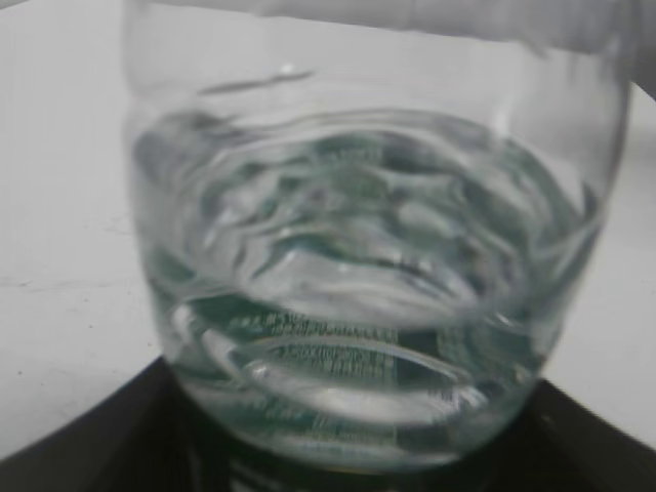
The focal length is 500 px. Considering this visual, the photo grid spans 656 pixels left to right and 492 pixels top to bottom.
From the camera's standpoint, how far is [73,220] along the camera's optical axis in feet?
0.701

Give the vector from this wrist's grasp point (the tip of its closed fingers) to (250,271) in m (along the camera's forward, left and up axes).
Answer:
(0.071, 0.032, 0.016)

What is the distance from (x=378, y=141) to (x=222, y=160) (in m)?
0.088

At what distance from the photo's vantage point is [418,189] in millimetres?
248

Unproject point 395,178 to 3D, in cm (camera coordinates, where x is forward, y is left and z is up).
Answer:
(25.5, -3.4, 2.5)

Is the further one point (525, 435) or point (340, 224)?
point (340, 224)

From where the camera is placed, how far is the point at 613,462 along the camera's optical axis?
0.067 meters

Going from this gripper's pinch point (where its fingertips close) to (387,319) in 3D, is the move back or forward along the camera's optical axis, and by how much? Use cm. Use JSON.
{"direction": "forward", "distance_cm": 5.1}

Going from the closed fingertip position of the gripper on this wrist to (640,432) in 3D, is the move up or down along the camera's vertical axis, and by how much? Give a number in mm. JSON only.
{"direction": "down", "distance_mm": 27}

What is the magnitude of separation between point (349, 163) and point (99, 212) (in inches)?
4.78

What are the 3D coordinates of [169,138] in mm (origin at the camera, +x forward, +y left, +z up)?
(277, 87, 49)

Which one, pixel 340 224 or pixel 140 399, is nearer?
pixel 140 399

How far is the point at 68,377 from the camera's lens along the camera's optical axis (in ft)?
0.498

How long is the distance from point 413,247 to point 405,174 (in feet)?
0.203

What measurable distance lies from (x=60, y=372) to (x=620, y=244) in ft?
0.733

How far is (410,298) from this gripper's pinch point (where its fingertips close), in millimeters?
68

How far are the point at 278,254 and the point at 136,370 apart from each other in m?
0.068

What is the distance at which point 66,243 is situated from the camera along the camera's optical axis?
0.660 ft

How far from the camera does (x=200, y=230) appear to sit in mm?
213

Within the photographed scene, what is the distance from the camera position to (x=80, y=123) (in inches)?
11.29

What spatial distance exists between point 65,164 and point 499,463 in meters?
0.236

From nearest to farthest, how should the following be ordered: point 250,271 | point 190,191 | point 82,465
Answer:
point 82,465 < point 250,271 < point 190,191

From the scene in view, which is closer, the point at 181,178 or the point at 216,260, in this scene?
the point at 216,260

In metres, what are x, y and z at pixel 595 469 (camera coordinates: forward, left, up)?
(0.065, -0.034, -0.031)

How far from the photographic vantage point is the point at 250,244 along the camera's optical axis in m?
0.206

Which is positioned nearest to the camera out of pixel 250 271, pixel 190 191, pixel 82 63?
pixel 250 271

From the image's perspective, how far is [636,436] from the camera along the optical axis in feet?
0.480
